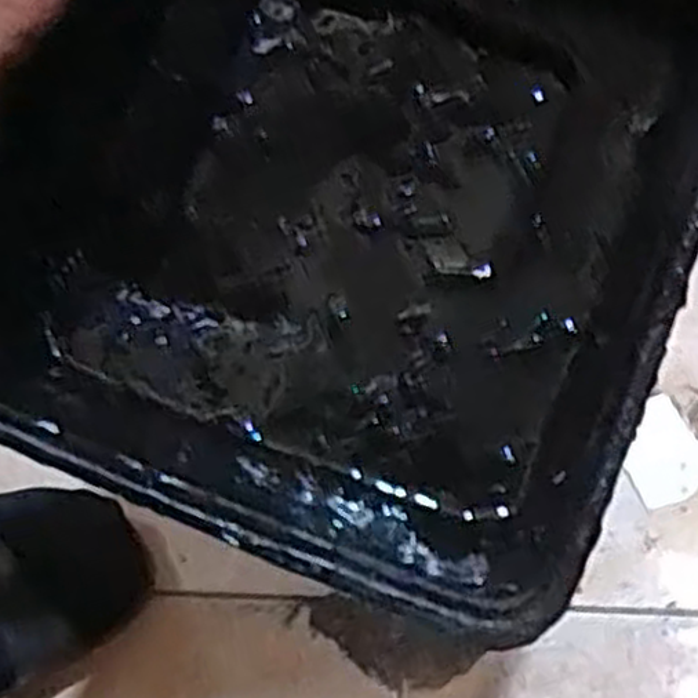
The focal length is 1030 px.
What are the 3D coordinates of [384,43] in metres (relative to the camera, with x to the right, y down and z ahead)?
(0.012, -0.101, 0.332)

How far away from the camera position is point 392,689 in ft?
1.993

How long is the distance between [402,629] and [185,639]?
0.412 ft

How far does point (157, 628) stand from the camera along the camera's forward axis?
0.618m

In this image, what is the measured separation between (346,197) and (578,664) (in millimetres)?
380

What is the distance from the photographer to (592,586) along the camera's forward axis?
61.2 cm

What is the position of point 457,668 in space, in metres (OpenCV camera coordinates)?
(0.063, 0.181, 0.604)

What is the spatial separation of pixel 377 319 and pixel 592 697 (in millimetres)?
366

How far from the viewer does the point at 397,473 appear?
1.057 ft

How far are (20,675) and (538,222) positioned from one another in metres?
0.408

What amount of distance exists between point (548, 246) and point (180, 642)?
391 mm

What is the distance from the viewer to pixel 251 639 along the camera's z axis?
617 millimetres

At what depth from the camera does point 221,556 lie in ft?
2.033

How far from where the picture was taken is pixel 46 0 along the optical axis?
0.881 feet

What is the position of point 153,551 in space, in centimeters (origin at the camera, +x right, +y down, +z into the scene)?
(-11.4, 11.7, 62.1)

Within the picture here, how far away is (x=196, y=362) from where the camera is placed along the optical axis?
33.3 cm

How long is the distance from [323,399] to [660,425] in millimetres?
352

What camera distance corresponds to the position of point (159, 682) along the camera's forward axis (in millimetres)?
614
